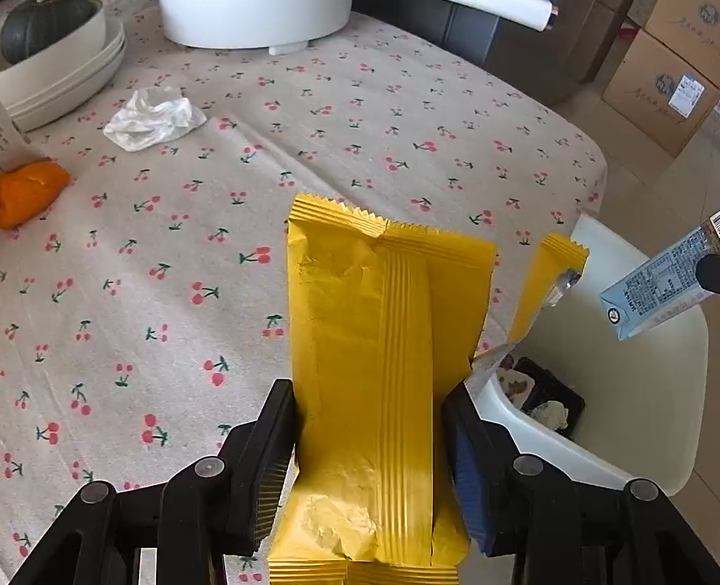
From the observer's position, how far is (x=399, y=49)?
1.228ft

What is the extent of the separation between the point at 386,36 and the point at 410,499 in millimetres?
459

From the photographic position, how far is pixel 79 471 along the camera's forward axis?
146mm

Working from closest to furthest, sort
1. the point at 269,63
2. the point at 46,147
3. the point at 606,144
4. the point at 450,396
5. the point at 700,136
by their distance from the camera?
the point at 450,396 < the point at 46,147 < the point at 269,63 < the point at 606,144 < the point at 700,136

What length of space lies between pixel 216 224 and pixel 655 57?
1.364 m

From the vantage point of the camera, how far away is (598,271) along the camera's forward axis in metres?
0.369

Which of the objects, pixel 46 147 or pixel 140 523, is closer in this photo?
pixel 140 523

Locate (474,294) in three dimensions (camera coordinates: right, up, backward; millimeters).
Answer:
(31, -1, -107)

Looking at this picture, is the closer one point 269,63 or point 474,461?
point 474,461

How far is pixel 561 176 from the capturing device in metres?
0.282

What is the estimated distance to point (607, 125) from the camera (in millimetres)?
990

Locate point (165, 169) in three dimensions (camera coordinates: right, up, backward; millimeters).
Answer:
(-133, 83, -242)

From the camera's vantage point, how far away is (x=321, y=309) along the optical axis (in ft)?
0.333

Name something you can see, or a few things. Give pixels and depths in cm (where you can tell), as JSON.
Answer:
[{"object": "crumpled tissue", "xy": [155, 125], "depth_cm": 23.8}, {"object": "orange wrapper", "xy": [28, 183]}, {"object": "dark squash", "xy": [46, 44]}, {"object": "cherry-print table", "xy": [318, 122], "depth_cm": 28.3}, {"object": "yellow snack wrapper", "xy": [383, 370], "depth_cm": 9.6}, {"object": "carton", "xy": [683, 265], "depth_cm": 15.6}]

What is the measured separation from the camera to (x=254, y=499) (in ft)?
0.225

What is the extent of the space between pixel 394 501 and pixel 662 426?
1.186 ft

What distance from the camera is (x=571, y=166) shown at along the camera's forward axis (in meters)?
0.293

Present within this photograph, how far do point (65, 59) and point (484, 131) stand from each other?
1.199 ft
